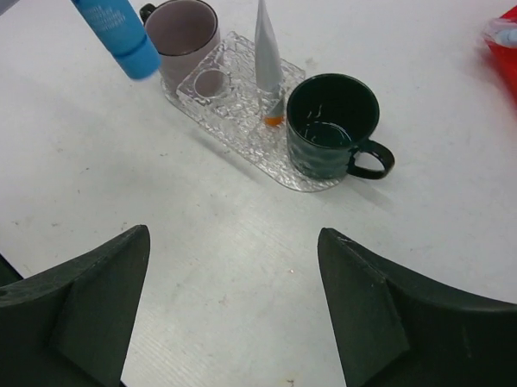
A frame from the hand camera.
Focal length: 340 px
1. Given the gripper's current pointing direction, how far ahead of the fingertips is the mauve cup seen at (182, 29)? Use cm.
36.0
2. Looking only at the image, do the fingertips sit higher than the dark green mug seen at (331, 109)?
no
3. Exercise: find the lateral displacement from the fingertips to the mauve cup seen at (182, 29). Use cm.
7.0 to the left
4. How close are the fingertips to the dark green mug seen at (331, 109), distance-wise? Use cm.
28.2
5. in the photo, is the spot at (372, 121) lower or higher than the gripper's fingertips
higher
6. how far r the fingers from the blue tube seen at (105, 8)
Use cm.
16.2
